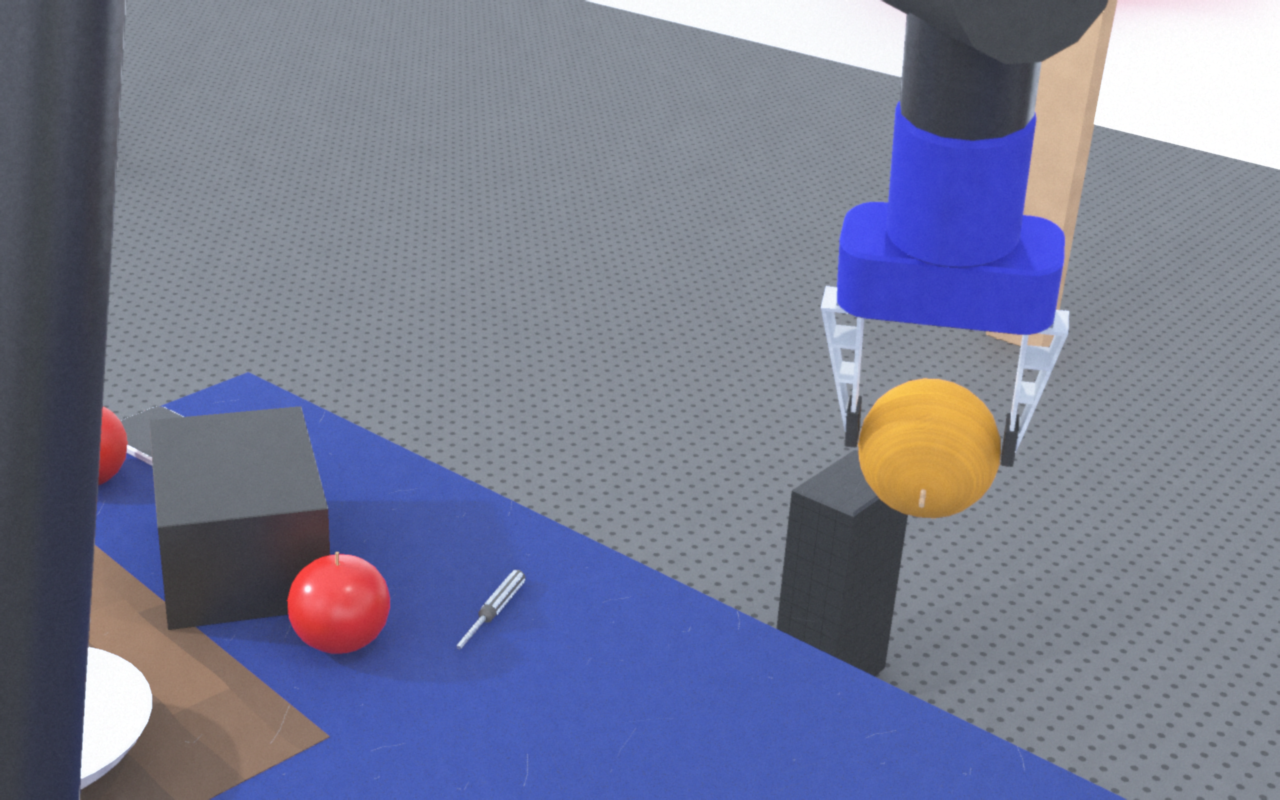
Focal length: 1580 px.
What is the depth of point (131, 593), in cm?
121.4
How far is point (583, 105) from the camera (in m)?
5.081
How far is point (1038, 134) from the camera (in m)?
3.372
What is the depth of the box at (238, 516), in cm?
111.8
